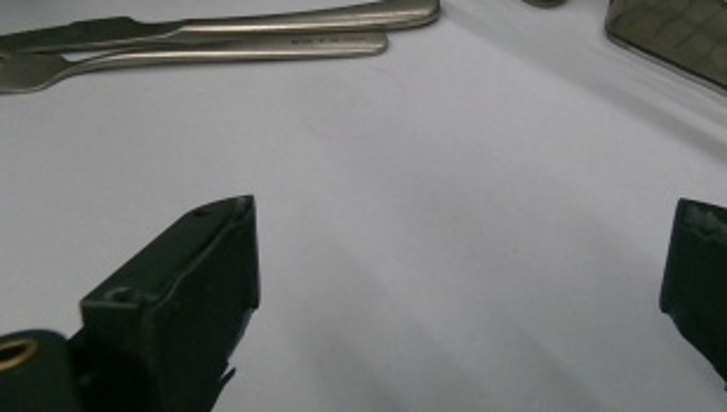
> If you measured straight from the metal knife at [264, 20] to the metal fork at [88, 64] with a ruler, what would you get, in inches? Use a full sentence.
The distance separating the metal knife at [264, 20] and the metal fork at [88, 64] is roughly 2.9 inches.
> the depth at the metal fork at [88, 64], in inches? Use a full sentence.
The metal fork at [88, 64] has a depth from the camera of 8.5 inches.
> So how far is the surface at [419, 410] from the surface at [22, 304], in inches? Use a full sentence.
distance from the surface at [419, 410] to the surface at [22, 304] is roughly 4.5 inches
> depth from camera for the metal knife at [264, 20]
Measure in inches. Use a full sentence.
The z-distance from the camera to the metal knife at [264, 20] is 8.5 inches.
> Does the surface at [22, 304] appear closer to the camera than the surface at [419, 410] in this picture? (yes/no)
No
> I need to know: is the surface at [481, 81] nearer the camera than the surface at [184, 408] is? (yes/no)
No
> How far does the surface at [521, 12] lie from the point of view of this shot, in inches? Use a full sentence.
In camera coordinates, the surface at [521, 12] has a depth of 8.1 inches.
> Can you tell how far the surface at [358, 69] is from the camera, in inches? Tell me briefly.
The camera depth at the surface at [358, 69] is 7.7 inches.
